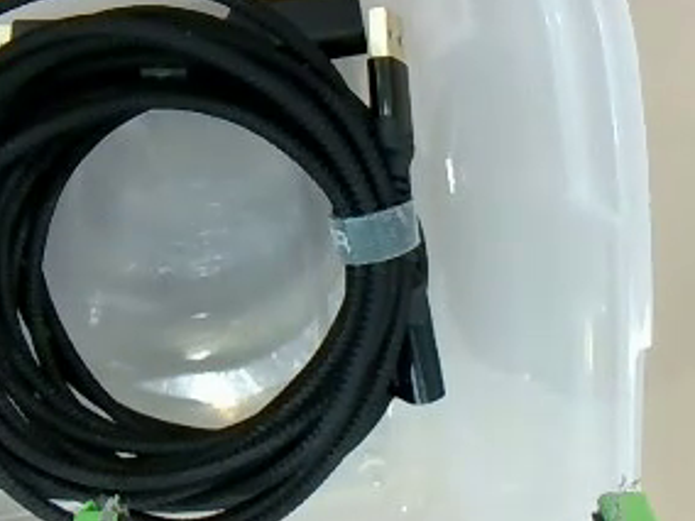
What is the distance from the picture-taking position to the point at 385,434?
27.5cm

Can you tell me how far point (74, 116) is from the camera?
19.7 cm

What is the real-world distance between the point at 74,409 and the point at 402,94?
115 mm

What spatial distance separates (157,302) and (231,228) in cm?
3.0

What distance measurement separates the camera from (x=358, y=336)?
0.710 ft

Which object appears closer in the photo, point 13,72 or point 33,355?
point 13,72

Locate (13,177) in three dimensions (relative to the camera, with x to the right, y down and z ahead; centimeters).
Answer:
(-8.0, -2.0, 20.3)

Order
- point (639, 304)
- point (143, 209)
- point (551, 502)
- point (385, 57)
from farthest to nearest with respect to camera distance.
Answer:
point (143, 209) → point (385, 57) → point (551, 502) → point (639, 304)

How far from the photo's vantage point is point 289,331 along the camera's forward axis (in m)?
0.26

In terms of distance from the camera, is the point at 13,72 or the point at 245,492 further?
the point at 245,492

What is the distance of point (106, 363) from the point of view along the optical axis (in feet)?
0.82

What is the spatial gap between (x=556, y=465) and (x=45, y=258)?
5.81 inches

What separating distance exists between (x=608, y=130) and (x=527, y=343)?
59mm

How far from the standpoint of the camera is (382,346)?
217 mm

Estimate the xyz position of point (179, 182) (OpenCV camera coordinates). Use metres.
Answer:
(-0.045, -0.021, 0.236)

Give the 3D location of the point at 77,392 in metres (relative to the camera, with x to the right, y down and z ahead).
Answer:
(-0.075, 0.036, 0.235)

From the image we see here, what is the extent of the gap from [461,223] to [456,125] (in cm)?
2.8

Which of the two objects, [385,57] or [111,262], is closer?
[385,57]

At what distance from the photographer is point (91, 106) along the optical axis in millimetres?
198

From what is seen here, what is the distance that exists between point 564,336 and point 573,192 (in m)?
0.03

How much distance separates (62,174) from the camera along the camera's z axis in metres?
0.21

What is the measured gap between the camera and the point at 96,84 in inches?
7.95

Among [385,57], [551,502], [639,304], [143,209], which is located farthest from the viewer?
[143,209]
